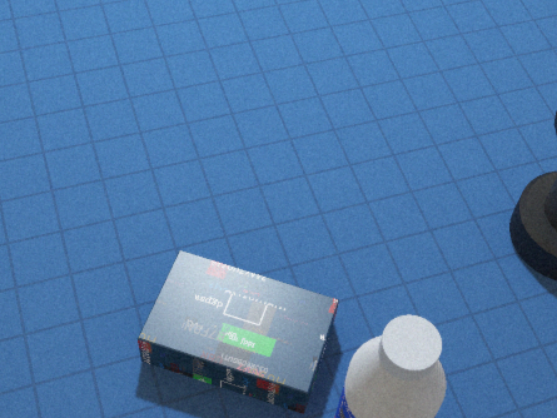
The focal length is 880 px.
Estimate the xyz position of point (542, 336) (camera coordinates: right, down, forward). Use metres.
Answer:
(0.184, 0.089, 0.605)

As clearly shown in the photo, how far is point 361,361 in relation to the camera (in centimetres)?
46.2

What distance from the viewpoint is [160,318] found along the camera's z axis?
0.560m

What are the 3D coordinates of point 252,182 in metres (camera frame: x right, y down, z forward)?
(-0.020, -0.020, 0.668)

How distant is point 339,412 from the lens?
500 millimetres

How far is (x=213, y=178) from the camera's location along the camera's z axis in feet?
2.190

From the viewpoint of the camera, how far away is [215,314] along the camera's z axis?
564 mm

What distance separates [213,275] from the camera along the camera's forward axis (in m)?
0.580

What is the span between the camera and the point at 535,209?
623 millimetres

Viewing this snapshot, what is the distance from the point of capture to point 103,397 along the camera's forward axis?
1.856ft
